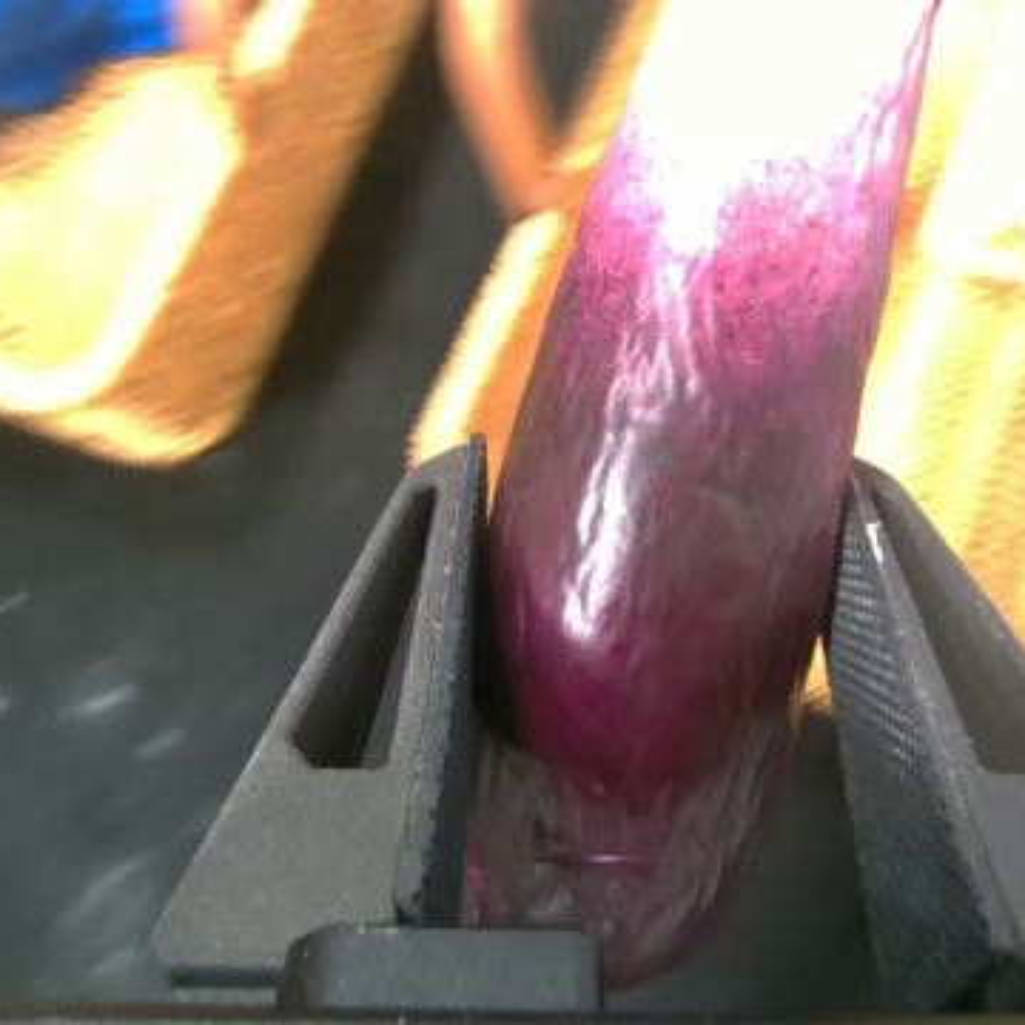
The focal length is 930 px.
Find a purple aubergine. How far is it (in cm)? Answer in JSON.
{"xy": [679, 456], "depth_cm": 10.1}
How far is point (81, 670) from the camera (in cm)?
31.0
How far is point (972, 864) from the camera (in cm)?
7.3
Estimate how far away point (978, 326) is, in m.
0.295
